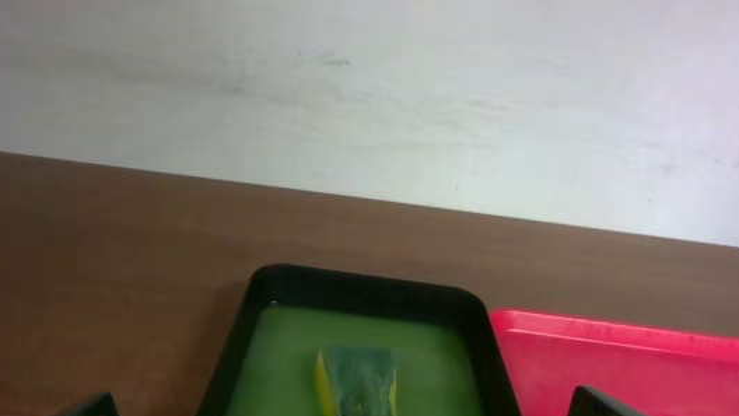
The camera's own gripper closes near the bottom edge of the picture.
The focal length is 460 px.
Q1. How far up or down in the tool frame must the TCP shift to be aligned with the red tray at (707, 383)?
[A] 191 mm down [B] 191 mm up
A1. A

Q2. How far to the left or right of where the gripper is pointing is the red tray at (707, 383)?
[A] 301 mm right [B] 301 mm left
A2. A

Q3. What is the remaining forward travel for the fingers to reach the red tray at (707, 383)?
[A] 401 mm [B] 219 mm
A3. B

